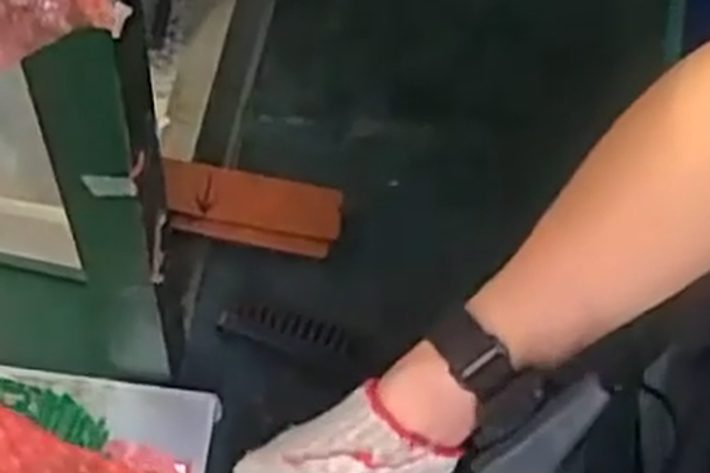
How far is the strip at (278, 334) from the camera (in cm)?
74.7
